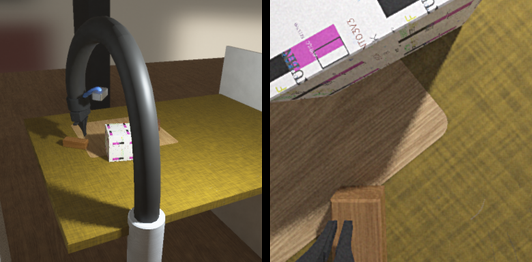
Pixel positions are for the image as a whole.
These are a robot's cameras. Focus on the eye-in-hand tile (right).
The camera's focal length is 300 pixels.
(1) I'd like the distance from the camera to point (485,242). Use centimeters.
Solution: 21.7
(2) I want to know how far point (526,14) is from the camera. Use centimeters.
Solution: 19.2
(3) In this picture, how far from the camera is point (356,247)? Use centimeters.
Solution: 19.2
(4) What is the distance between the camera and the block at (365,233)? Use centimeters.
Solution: 19.1
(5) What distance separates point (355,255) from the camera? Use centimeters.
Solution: 19.3
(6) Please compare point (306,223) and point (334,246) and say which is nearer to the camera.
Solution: point (334,246)
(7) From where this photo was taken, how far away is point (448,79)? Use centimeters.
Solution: 20.2
